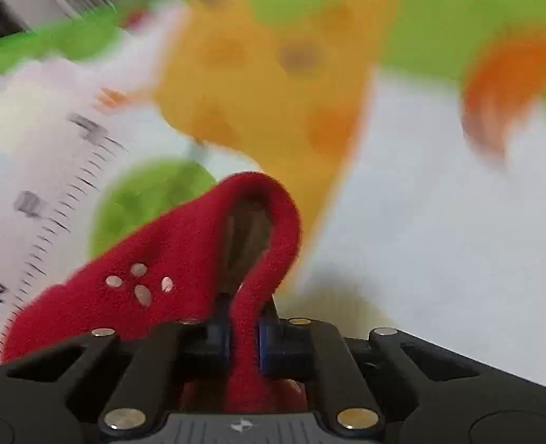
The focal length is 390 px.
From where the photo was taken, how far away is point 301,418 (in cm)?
5.9

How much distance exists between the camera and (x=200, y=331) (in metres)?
0.097

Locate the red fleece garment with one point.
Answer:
(182, 270)

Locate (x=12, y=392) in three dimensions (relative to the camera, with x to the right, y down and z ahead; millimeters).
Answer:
(-45, 31, 54)

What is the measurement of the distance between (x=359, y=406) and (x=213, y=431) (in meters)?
0.025

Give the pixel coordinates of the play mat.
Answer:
[420, 223]

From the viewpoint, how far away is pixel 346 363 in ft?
0.252

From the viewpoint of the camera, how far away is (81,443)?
4.7cm

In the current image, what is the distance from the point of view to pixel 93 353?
2.97 inches

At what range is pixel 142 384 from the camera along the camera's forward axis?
0.214ft

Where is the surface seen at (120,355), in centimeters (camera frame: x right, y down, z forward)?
(-3.5, 3.1, 8.3)

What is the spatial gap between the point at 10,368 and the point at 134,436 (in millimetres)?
34

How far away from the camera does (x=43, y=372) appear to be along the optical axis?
0.228 ft

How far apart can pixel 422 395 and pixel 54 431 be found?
0.204 feet

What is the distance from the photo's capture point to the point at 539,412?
0.053 meters
